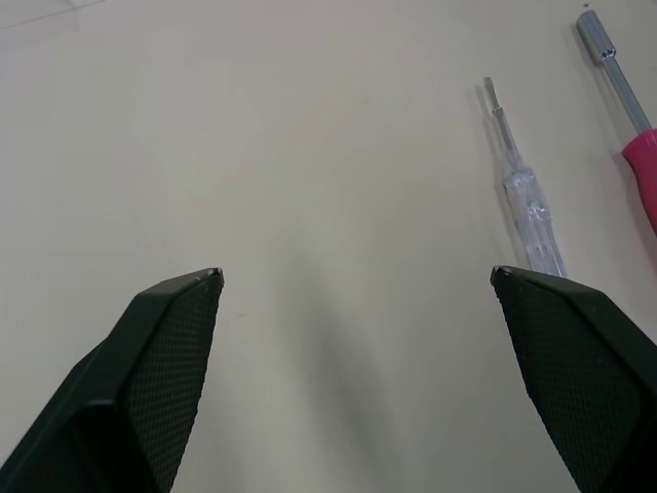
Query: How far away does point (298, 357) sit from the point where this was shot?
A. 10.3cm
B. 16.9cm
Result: B.
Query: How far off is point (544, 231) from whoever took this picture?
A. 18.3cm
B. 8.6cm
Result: A.
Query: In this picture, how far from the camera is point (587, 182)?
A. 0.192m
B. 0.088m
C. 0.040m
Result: A.
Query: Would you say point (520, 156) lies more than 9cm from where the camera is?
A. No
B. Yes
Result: B.
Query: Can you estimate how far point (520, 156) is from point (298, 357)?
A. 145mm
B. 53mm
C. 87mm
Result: A.
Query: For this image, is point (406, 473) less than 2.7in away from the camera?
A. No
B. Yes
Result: A.
